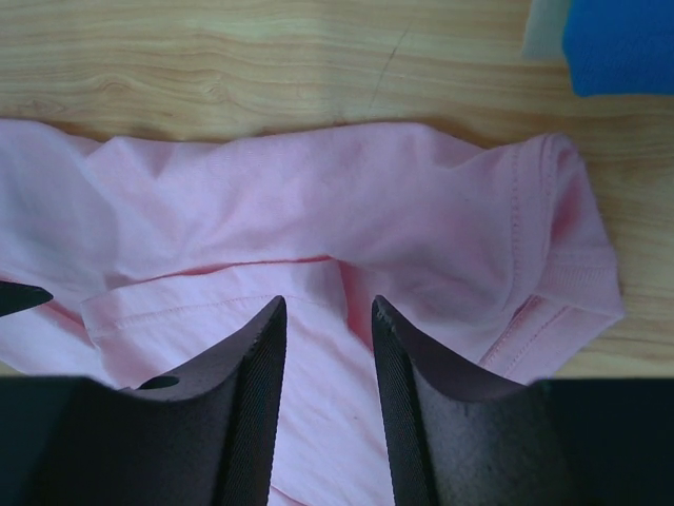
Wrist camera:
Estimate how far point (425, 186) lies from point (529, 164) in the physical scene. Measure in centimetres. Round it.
about 3 cm

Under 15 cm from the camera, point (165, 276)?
nope

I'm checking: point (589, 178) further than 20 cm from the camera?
nope

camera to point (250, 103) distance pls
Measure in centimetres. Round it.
about 15 cm

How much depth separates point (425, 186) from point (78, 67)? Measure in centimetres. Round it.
about 6 cm

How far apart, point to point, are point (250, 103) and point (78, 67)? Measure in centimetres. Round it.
about 10 cm

